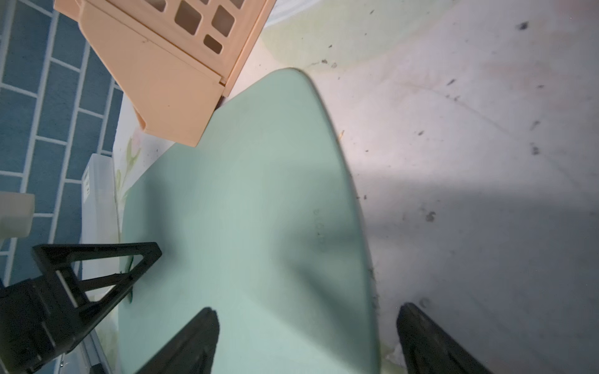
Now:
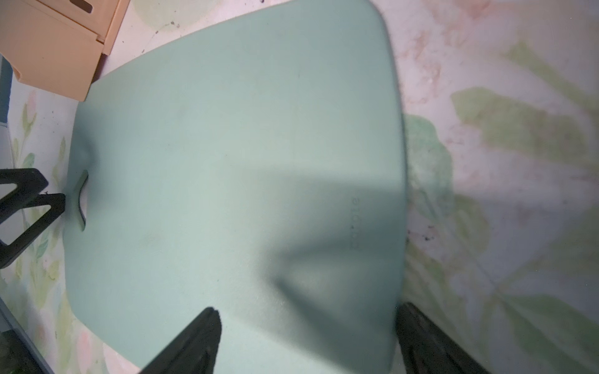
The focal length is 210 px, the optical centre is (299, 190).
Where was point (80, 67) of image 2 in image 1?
[199, 112]
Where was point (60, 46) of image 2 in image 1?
[186, 92]
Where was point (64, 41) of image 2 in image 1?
[190, 87]
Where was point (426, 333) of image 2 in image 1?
on the gripper
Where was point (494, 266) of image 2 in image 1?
out of view
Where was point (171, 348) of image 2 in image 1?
on the gripper
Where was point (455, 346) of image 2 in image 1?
on the gripper
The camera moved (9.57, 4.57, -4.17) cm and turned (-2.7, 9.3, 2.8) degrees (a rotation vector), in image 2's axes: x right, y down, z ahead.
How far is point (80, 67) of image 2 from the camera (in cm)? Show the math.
In image 1: (199, 112)
Lens distortion: small, but non-square pixels can throw off triangulation
Depth by eye ≈ 20.6 cm
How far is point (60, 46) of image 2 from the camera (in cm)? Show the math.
In image 1: (186, 92)
Lens distortion: small, but non-square pixels can throw off triangulation
Depth by eye ≈ 18.9 cm
